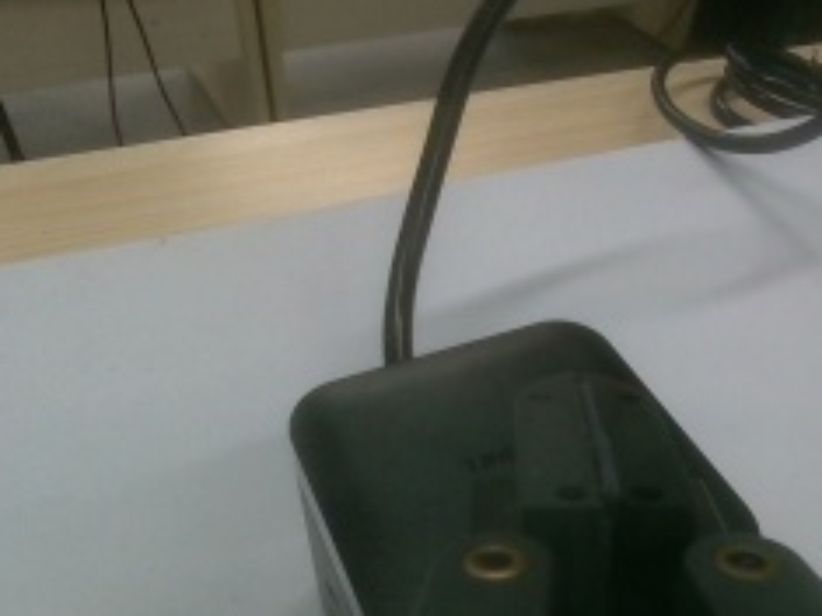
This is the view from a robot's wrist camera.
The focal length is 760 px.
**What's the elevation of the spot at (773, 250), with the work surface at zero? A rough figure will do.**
About 0 centimetres

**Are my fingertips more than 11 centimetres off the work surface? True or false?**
False

